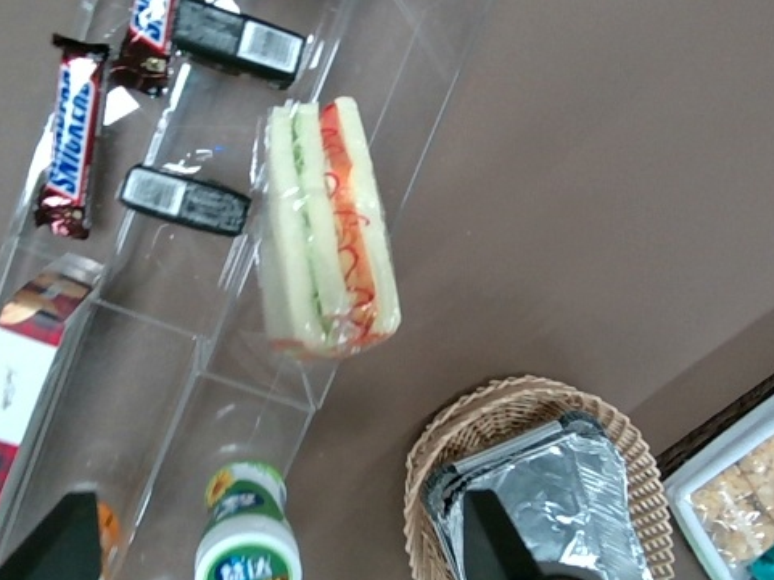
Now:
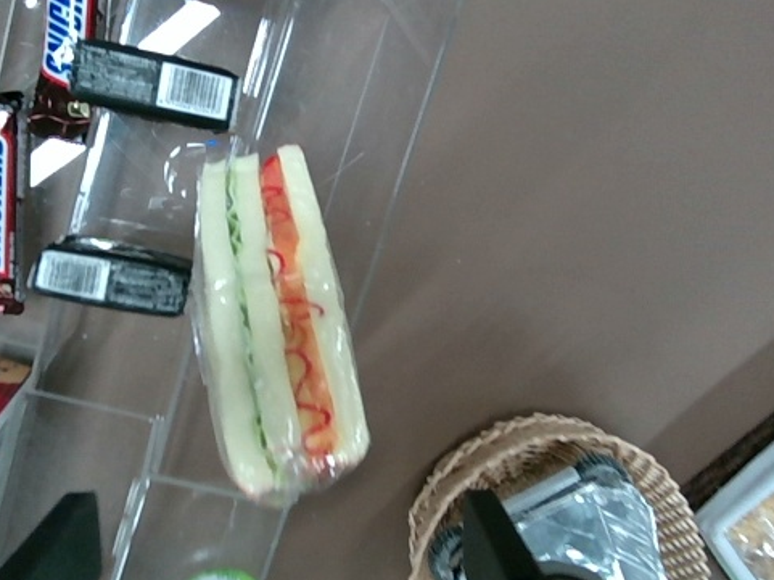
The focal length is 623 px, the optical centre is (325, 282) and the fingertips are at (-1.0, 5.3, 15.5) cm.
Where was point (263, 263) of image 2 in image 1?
[321, 182]
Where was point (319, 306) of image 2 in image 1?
[366, 218]
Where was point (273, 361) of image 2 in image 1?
[329, 252]
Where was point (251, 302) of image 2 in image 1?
[312, 209]
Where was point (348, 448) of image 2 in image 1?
[386, 321]
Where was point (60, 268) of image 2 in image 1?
[144, 184]
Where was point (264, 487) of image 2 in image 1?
[317, 345]
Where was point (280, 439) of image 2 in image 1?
[332, 308]
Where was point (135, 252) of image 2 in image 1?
[206, 179]
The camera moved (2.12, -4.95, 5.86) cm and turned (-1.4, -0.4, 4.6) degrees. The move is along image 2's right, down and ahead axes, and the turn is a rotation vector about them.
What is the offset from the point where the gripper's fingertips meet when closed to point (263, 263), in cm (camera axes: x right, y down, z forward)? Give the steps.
Match in image 1: (321, 182)
Lens distortion: small
Without the rotation = (321, 182) rotated by (1.4, 0.4, -4.6) degrees = (317, 167)
Parallax in y = 167 − 263 = -96 px
Pixels from centre = 167 − 282 = -115 px
Depth = (focal length × move down − pixels from centre × move ahead) ÷ parallax = (623 × (-4.95) − (-115) × 5.86) ÷ (-96) = (-3083.85 − (-673.9)) ÷ (-96) = -2409.95 ÷ (-96) = 25.1 cm
Right of the camera = (x − centre x) × depth ÷ focal length = (263 − 325) × 25.1 ÷ 623 = -2.5 cm
Down from the camera = (y − centre y) × depth ÷ focal length = (263 − 282) × 25.1 ÷ 623 = -0.8 cm
From the fingertips = (right, down, depth) − fingertips = (-2.5, -0.8, 25.1) − (-1.0, 5.3, 15.5) = (-1.5, -6.1, 9.6) cm
If I closed now, would that point be between the fingertips? no
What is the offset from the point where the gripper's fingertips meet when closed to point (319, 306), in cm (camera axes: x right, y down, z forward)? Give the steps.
Match in image 1: (366, 218)
Lens distortion: small
Without the rotation = (366, 218) rotated by (1.4, 0.4, -4.6) degrees = (365, 199)
Parallax in y = 199 − 306 = -107 px
Pixels from centre = 199 − 282 = -83 px
Depth = (focal length × move down − pixels from centre × move ahead) ÷ parallax = (623 × (-4.95) − (-83) × 5.86) ÷ (-107) = (-3083.85 − (-486.38)) ÷ (-107) = -2597.47 ÷ (-107) = 24.3 cm
Right of the camera = (x − centre x) × depth ÷ focal length = (319 − 325) × 24.3 ÷ 623 = -0.2 cm
Down from the camera = (y − centre y) × depth ÷ focal length = (306 − 282) × 24.3 ÷ 623 = 0.9 cm
From the fingertips = (right, down, depth) − fingertips = (-0.2, 0.9, 24.3) − (-1.0, 5.3, 15.5) = (0.8, -4.4, 8.8) cm
If I closed now, would that point be between the fingertips? no
